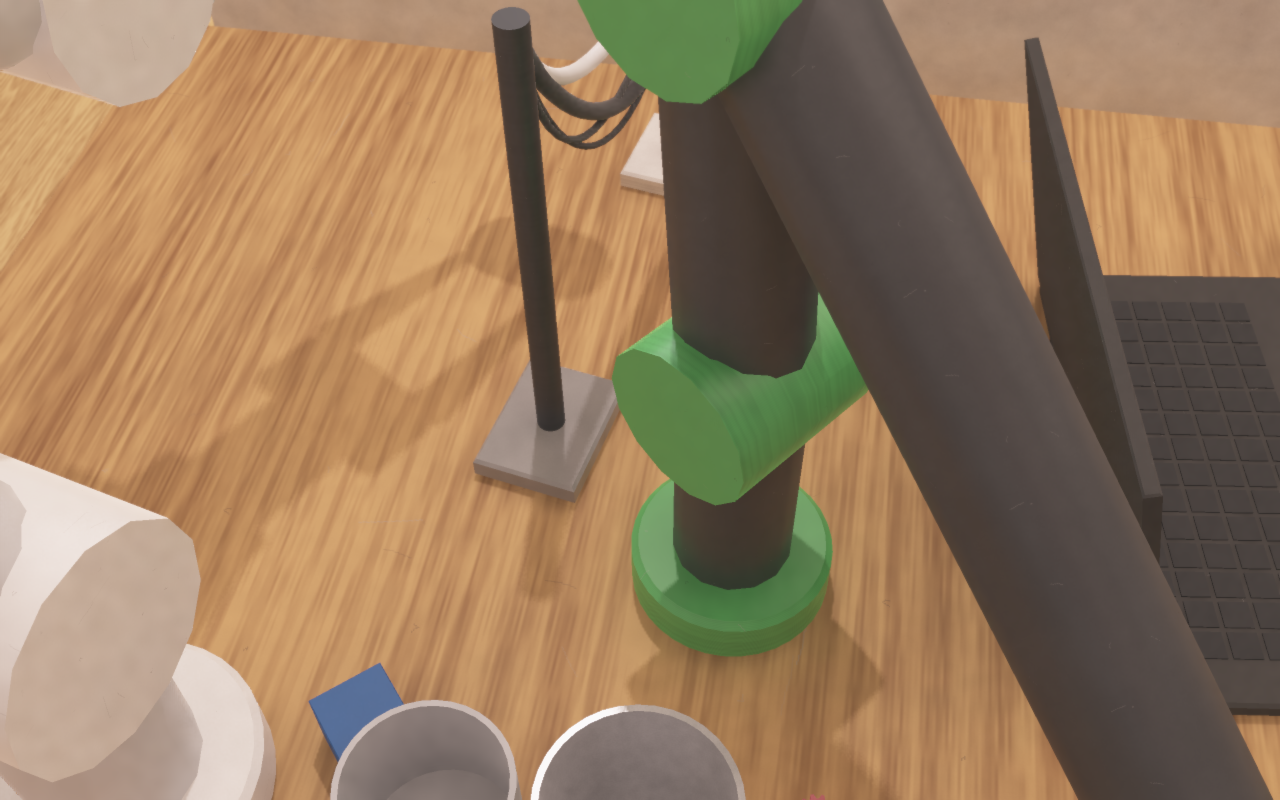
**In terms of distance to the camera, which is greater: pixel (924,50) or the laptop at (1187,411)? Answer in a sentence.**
Ranking pixel (924,50) and the laptop at (1187,411) by depth, the farther comes out as pixel (924,50).

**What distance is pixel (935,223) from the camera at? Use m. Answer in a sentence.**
The camera sees pixel (935,223) at a depth of 0.439 metres.

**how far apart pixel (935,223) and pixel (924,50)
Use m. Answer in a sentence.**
The distance from pixel (935,223) to pixel (924,50) is 0.716 metres.

